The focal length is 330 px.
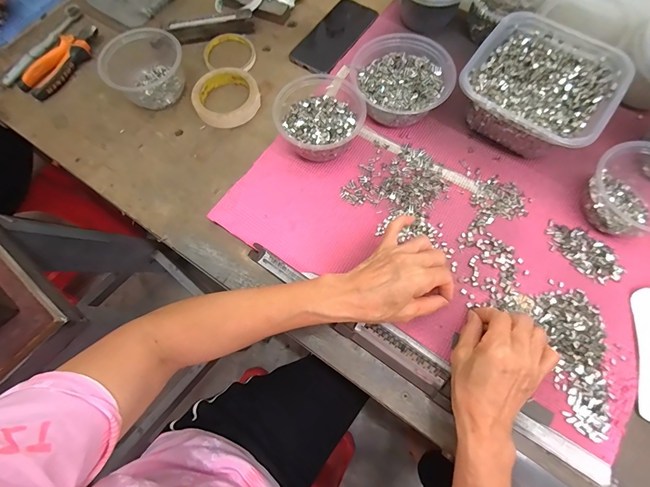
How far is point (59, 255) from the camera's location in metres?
0.701

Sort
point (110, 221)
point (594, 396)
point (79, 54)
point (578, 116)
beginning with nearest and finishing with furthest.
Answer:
1. point (594, 396)
2. point (578, 116)
3. point (79, 54)
4. point (110, 221)

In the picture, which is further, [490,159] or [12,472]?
[490,159]

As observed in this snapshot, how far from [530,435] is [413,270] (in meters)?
0.216

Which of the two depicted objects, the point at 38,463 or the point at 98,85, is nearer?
the point at 38,463

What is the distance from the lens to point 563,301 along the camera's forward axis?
38.3 cm

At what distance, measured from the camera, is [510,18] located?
438 millimetres

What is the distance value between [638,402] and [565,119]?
336mm

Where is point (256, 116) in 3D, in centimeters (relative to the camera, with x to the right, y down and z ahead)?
(-10.3, -19.2, 50.2)

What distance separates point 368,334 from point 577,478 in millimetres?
254

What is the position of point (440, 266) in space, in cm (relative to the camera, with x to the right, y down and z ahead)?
(12.3, 2.5, 35.3)

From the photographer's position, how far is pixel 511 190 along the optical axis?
1.432 feet

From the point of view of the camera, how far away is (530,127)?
398 millimetres

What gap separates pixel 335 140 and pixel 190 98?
24.9cm

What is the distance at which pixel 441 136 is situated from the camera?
0.473 m

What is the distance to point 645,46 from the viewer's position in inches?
16.65

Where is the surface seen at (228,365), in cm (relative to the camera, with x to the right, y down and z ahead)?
(-30.2, 38.2, 103.9)

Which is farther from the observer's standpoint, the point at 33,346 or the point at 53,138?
the point at 53,138

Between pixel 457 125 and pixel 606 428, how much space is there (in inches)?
15.56

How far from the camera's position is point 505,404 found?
0.991 feet

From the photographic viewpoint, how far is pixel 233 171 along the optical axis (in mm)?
471

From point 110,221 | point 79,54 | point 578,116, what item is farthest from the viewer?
point 110,221

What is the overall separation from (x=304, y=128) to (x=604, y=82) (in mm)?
386
